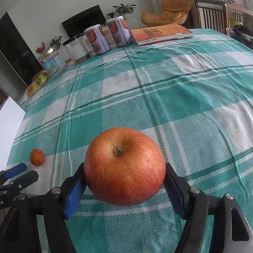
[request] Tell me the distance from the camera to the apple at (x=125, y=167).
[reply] It's roughly 2.9 inches from the lens.
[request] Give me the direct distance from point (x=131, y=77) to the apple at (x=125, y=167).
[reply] The distance is about 8.9 inches.
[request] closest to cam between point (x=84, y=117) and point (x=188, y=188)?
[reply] Point (x=188, y=188) is nearer.
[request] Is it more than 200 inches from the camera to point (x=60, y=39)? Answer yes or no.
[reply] No
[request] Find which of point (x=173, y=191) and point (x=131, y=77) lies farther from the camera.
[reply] Point (x=131, y=77) is farther.
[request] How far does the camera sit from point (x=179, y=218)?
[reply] Looks like 3.8 inches.
